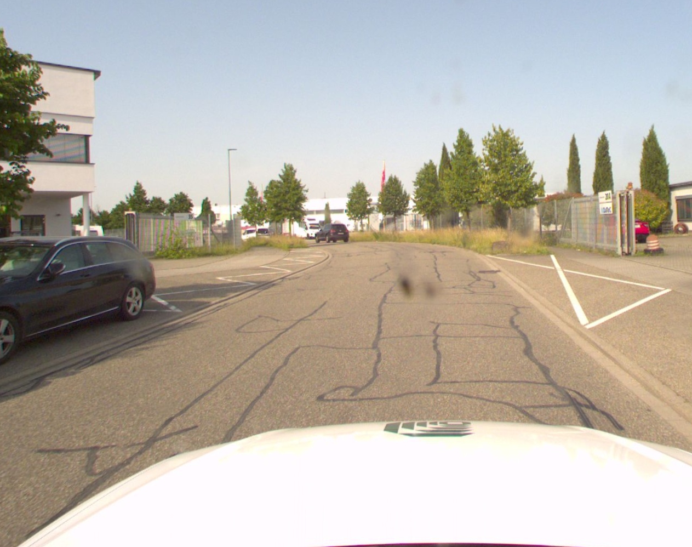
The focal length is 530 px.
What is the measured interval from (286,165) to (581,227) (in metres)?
23.2

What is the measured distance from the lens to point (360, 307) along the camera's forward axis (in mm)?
9660

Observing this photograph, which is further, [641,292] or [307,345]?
[641,292]

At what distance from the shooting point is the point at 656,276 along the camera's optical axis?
11.1m

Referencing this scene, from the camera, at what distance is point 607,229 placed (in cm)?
1763

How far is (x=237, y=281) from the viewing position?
15.5 m

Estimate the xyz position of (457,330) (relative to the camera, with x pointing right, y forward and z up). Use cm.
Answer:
(157, 730, -77)

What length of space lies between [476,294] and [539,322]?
3.05 metres

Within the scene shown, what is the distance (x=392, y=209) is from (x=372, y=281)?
104ft

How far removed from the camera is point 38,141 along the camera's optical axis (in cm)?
1030

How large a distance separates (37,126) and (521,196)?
16835mm

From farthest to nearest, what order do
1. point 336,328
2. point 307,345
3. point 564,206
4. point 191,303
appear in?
1. point 564,206
2. point 191,303
3. point 336,328
4. point 307,345

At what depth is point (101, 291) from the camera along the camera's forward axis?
29.2 ft

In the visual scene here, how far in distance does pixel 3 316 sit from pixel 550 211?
1015 inches

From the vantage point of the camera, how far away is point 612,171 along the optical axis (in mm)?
38075

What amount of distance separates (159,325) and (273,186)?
115 feet

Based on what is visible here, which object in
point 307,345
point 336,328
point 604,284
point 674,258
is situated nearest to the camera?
point 307,345

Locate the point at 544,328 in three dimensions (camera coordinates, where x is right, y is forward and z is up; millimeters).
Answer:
(2822, 7246, -760)

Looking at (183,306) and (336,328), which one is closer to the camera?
(336,328)

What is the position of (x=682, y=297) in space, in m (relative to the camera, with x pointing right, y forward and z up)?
(5.63, 8.22, -0.42)

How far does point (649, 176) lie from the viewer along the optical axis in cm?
2973

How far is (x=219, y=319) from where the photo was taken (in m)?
9.66

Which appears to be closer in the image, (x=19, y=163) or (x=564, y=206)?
(x=19, y=163)
